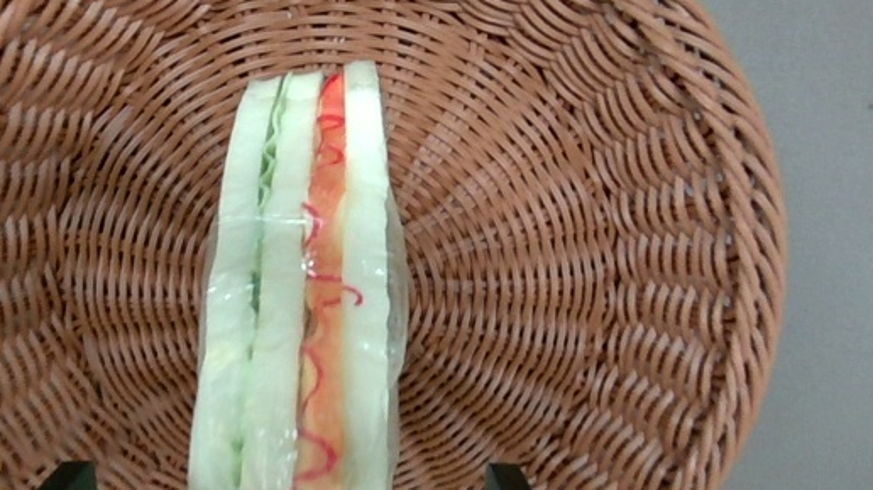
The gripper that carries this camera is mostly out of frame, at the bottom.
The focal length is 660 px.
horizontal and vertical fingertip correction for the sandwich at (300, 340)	0 cm to the right / 3 cm up
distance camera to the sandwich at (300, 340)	16 cm
